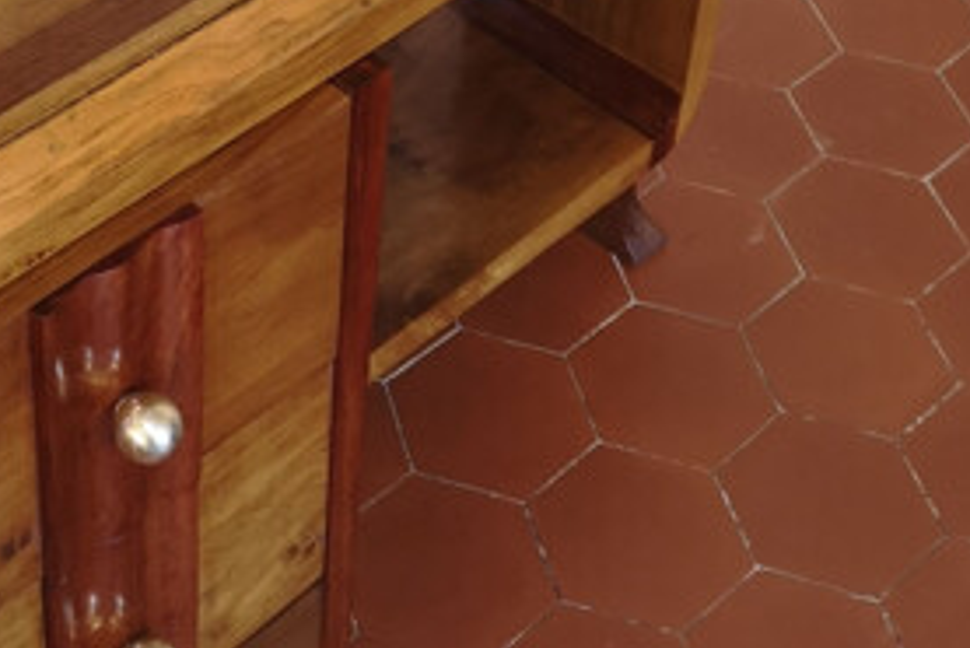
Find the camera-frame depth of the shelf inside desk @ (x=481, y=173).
About 81.2 in
